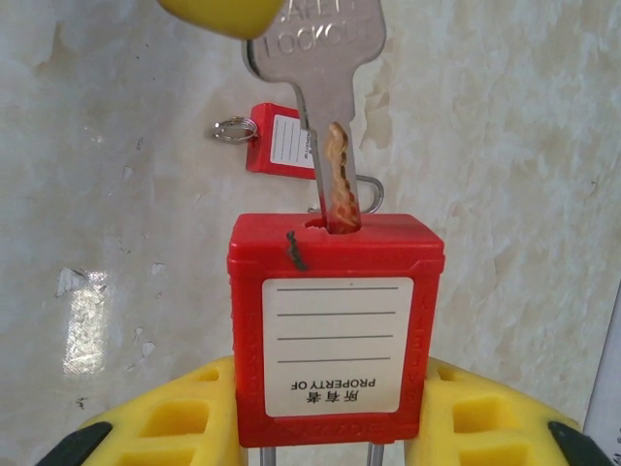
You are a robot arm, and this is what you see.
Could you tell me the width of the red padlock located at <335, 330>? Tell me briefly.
3.6 cm

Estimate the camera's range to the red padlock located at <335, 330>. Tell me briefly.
Roughly 6.9 cm from the viewpoint.

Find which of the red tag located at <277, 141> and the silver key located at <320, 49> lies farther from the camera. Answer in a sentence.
The red tag is farther.

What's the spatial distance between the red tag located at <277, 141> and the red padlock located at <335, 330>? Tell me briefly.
Somewhere around 16.5 cm.

